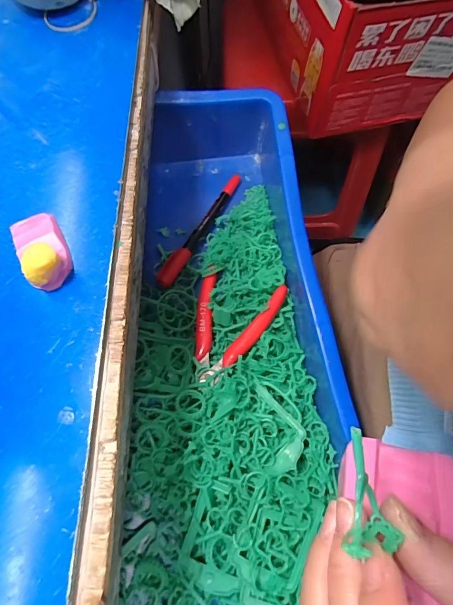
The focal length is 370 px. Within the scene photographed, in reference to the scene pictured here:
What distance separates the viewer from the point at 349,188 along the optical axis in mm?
804

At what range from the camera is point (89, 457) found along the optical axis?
171 mm

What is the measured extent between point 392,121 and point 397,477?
57.2 cm

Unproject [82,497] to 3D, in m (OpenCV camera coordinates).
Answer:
(-0.064, 0.086, 0.164)

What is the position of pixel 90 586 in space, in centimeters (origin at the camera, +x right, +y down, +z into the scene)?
(-5.7, 11.8, 15.5)

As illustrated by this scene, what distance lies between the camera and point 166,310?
32.9 cm

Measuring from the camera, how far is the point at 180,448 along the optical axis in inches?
11.43

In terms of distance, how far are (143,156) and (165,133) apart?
0.106m

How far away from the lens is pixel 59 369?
182 millimetres

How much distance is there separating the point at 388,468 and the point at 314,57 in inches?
19.97

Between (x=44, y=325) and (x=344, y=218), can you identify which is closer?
(x=44, y=325)

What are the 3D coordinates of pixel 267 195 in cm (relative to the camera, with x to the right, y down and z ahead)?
(4.2, -10.9, 37.9)

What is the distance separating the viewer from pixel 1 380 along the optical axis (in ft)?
0.594

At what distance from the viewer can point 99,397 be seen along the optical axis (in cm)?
18.0

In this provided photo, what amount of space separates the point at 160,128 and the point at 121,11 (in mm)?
94

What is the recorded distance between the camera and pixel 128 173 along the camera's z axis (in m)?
0.226

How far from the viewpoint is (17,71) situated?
249mm

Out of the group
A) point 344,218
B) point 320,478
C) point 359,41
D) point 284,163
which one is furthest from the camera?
point 344,218

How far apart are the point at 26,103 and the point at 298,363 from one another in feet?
0.890

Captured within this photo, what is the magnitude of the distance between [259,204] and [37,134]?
0.209m

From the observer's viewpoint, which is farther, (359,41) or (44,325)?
(359,41)

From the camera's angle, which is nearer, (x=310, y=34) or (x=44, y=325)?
(x=44, y=325)

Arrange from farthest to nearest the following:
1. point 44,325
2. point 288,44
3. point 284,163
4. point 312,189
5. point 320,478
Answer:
point 312,189 > point 288,44 > point 284,163 > point 320,478 > point 44,325
